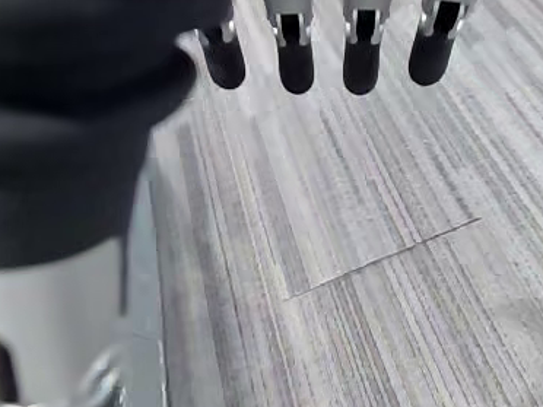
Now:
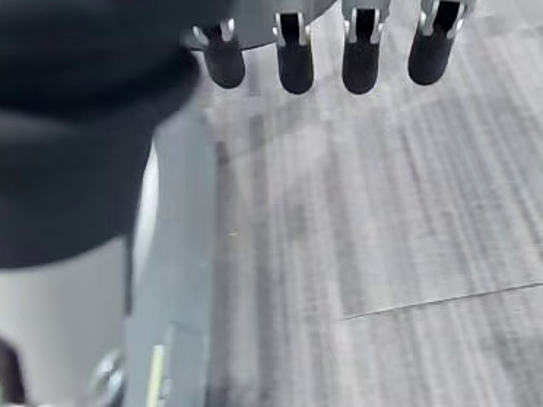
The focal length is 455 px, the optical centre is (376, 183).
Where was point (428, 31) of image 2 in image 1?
on the gripper
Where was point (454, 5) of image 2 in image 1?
on the gripper
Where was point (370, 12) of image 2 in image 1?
on the gripper
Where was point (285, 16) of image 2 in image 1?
on the gripper
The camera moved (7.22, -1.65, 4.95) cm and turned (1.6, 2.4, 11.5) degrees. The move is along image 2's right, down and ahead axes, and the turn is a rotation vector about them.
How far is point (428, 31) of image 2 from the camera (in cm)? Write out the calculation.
In image 1: it moves with the camera, so can't triangulate
Depth: about 16.6 cm
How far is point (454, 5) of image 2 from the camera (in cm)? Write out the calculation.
In image 1: it moves with the camera, so can't triangulate
Depth: about 15.4 cm
